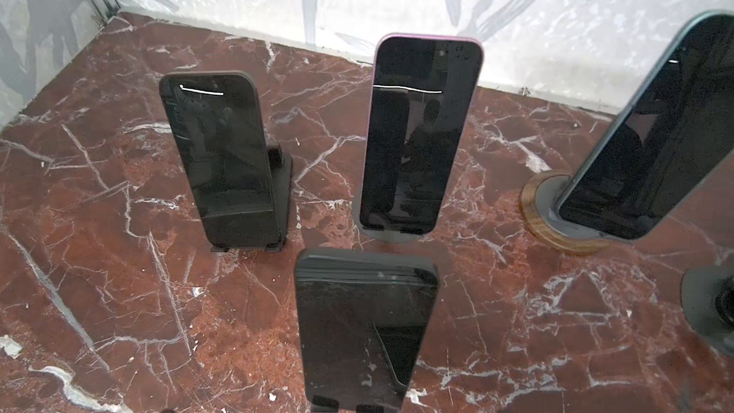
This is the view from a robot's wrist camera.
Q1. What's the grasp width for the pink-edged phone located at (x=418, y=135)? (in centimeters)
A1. Around 6.9 cm across.

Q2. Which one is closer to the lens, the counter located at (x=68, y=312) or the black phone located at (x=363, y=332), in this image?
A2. Should be the black phone.

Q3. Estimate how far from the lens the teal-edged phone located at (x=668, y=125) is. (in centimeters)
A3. Close to 21.6 cm.

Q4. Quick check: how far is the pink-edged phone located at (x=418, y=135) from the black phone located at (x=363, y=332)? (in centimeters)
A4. Just about 14.6 cm.

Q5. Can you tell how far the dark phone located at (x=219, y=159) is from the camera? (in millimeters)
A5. About 256 mm from the camera.

